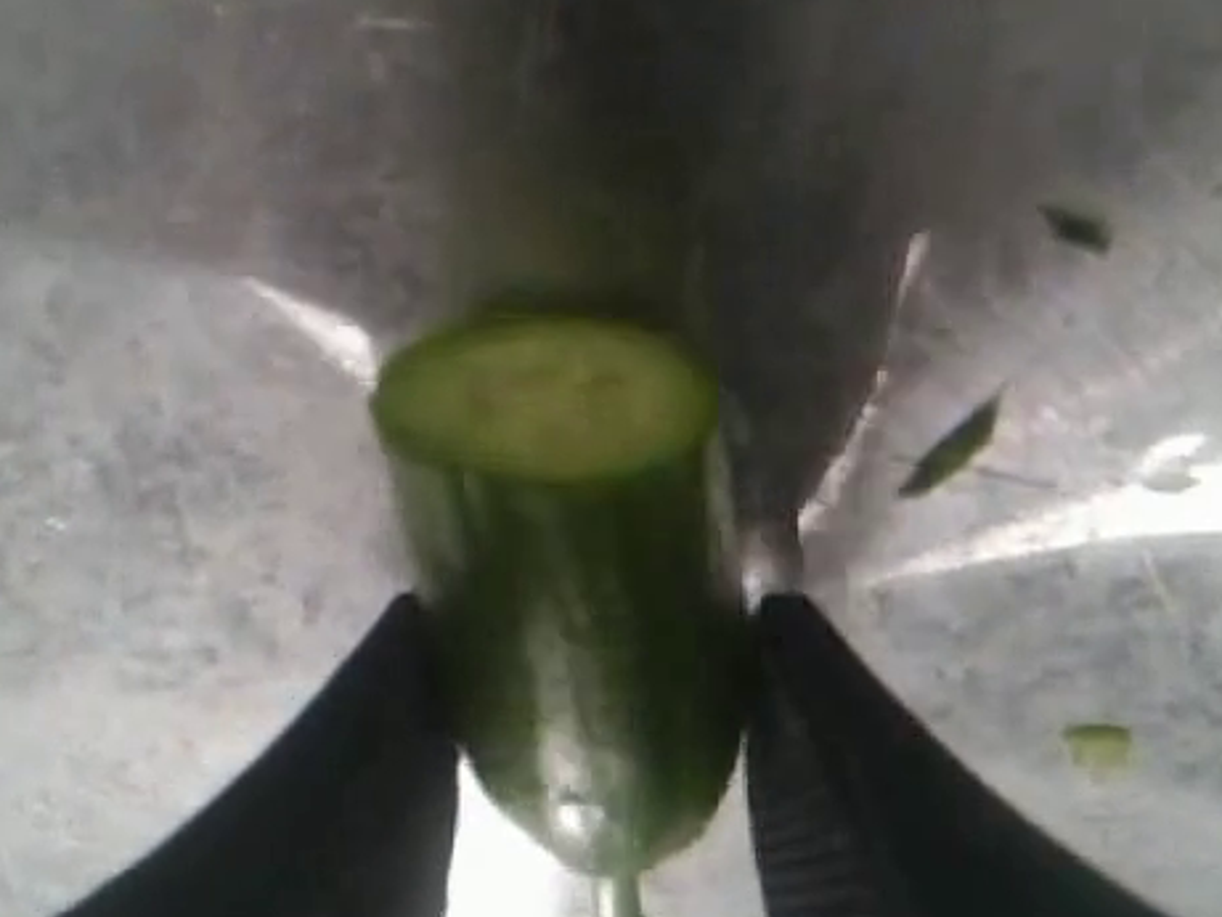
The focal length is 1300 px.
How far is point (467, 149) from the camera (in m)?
0.100
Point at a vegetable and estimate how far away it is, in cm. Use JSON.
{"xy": [552, 536], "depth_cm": 9.4}
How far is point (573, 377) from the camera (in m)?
0.100
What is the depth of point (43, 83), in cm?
10.0
